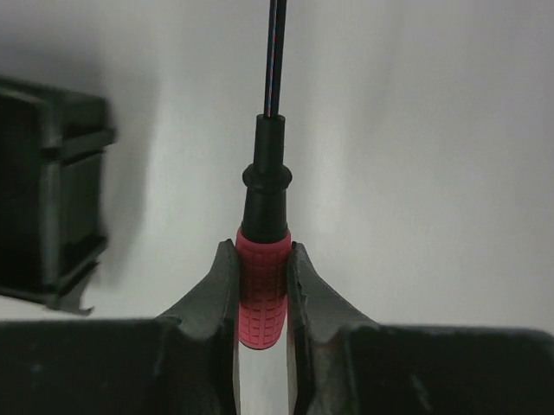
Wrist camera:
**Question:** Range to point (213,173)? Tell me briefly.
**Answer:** I'd estimate 11.2in.

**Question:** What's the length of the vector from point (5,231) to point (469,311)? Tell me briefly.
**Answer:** About 15.5in.

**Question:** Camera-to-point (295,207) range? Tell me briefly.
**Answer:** It's roughly 11.5in from the lens.

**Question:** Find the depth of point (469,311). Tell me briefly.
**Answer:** Around 12.7in.

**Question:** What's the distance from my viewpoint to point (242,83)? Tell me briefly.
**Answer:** Looks like 10.3in.

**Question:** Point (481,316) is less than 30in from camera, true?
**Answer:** yes

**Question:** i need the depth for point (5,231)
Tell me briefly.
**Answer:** Roughly 11.7in from the viewpoint.

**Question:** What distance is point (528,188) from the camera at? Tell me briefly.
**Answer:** 11.2in or so.

